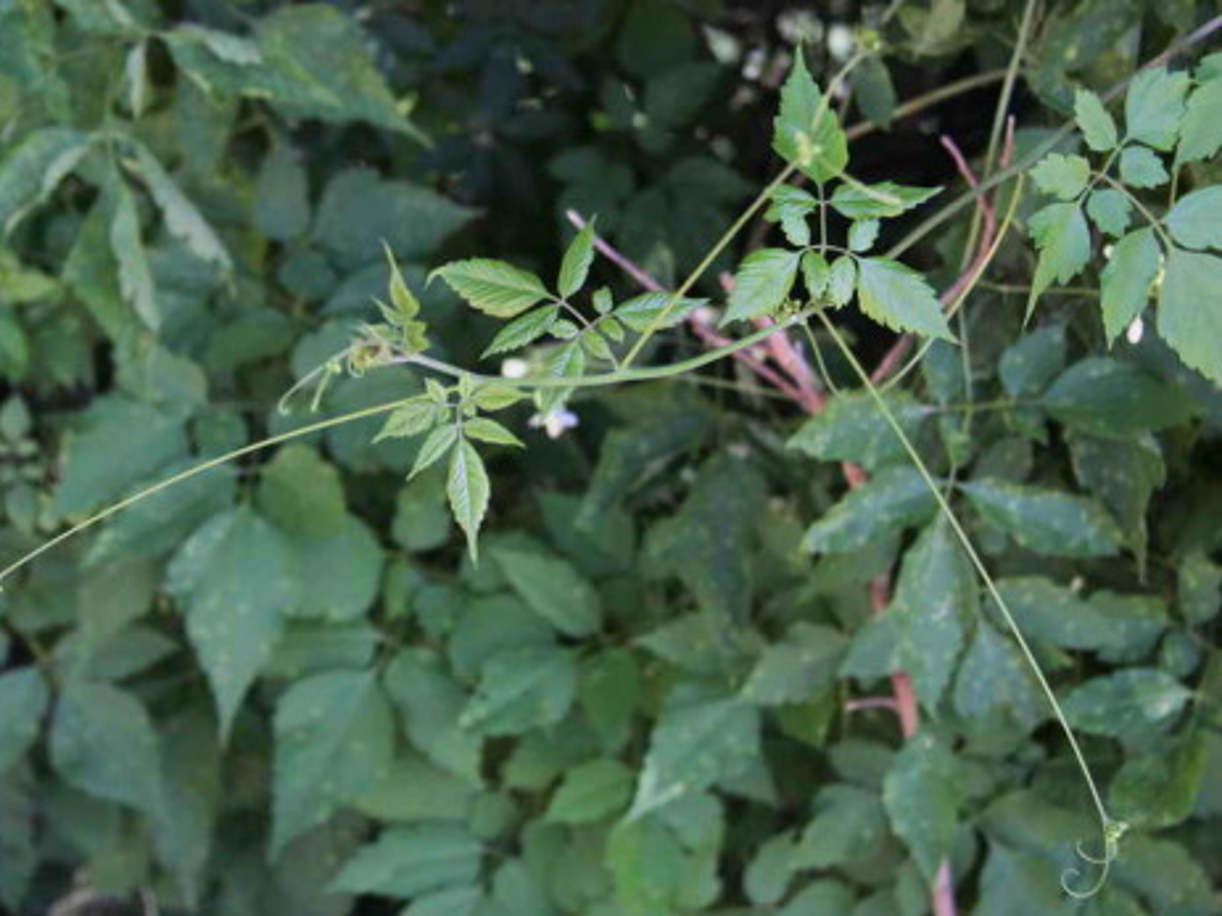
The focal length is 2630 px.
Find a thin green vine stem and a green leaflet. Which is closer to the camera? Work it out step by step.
Thin green vine stem: at (1014, 629), depth ~ 49.2 cm
Green leaflet: at (236, 600), depth ~ 62.9 cm
Comparison: 49.2 < 62.9
Answer: thin green vine stem
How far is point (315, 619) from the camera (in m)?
0.670
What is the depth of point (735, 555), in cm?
60.8
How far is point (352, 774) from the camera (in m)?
0.652
